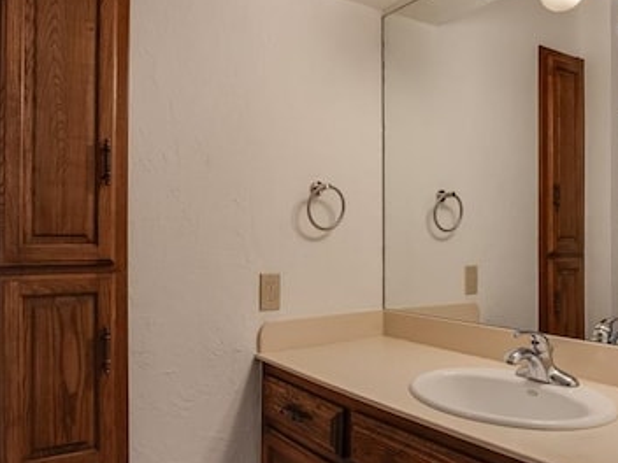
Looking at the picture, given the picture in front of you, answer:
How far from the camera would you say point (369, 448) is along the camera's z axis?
4.55 ft

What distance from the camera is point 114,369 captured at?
5.14ft

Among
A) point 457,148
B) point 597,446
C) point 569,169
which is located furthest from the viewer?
point 457,148

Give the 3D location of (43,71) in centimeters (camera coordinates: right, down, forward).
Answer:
(-73, -44, 147)

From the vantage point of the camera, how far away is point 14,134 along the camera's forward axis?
1.43 meters

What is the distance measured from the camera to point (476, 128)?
79.6 inches

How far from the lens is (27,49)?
1.45 m

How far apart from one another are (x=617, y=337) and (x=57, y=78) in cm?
167

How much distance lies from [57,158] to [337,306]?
43.2 inches

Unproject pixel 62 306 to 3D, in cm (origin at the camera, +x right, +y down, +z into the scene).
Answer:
(-68, 21, 149)

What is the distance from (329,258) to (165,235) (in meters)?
0.63

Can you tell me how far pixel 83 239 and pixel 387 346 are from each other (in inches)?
43.0

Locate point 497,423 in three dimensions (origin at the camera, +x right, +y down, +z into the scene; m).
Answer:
(0.39, 0.41, 1.18)

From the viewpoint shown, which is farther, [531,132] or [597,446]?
[531,132]

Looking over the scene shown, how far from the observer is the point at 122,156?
1.59m

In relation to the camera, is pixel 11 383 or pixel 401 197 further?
pixel 401 197

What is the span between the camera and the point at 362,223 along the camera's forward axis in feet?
6.98

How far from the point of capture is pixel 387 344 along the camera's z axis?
2.00 meters

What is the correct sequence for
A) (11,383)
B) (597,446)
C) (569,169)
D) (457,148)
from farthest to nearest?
(457,148)
(569,169)
(11,383)
(597,446)

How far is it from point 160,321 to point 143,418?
295 mm

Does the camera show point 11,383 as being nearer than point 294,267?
Yes

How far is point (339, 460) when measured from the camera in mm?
1482

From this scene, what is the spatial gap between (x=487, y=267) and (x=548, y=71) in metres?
0.66
